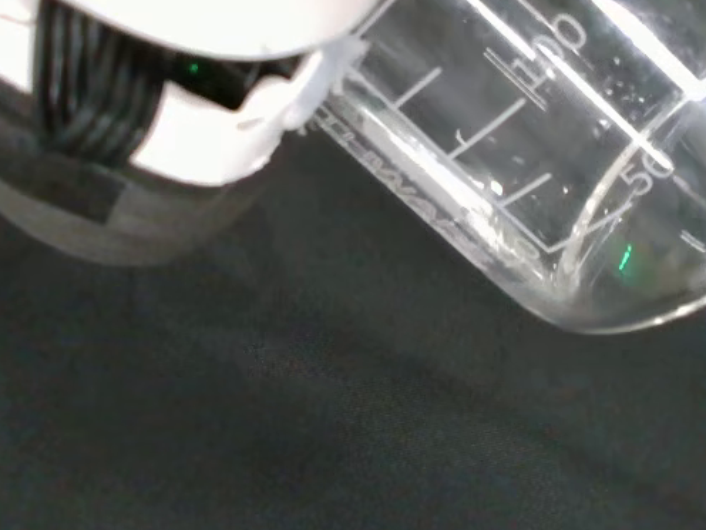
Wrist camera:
- the point at (491, 428) to the point at (416, 244) dist (m): 0.059
- the point at (9, 425) to the point at (389, 295) dist (m): 0.109
- the point at (501, 395) to the point at (76, 269) dist (m): 0.129
- lens-to-point at (491, 428) distance (m): 0.260
- the point at (501, 395) distance from viewpoint (m): 0.263
- the point at (289, 309) depth estimate (m): 0.248
- shallower of the point at (416, 244) and the point at (9, 425): point at (9, 425)
- range to the point at (76, 269) (m): 0.231
